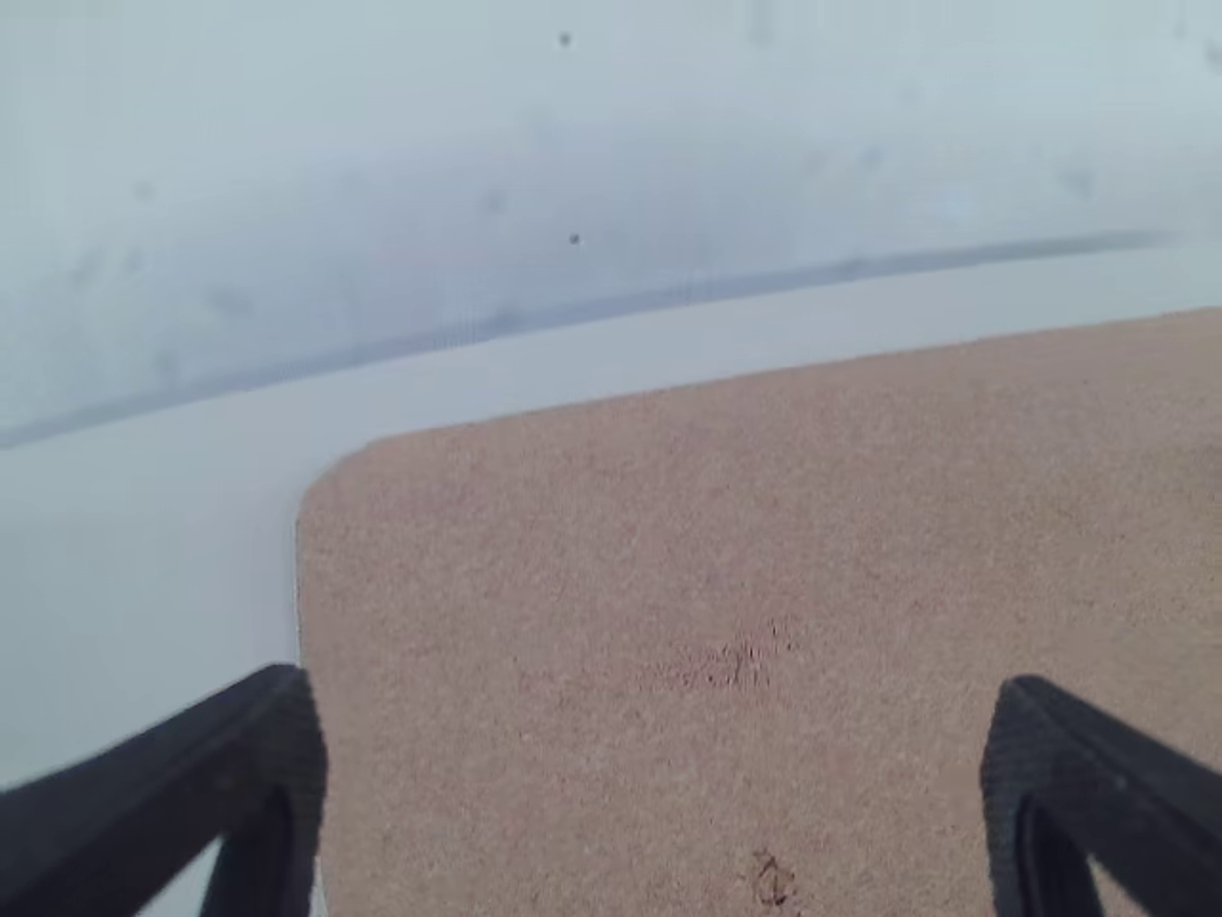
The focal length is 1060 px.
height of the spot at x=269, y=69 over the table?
It's 27 millimetres up.
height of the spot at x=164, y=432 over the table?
Its height is 0 millimetres.
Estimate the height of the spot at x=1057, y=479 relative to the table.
Its height is 0 millimetres.
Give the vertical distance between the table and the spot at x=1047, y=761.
It's 193 millimetres up.
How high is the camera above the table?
The camera is at 269 millimetres.
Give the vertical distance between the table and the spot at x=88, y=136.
It's 17 millimetres up.
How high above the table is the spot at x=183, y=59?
It's 50 millimetres up.
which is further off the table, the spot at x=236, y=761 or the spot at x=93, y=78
It's the spot at x=236, y=761.
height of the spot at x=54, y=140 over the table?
It's 22 millimetres up.
